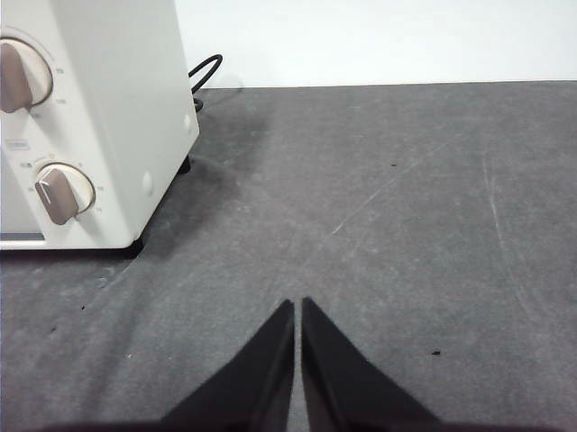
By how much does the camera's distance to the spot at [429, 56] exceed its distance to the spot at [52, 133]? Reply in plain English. The gap is 0.392 m.
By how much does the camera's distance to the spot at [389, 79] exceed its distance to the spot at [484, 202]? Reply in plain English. The gap is 0.287 m.
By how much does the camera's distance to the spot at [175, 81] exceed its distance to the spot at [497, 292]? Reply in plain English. The gap is 0.102 m.
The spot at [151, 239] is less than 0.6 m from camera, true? yes
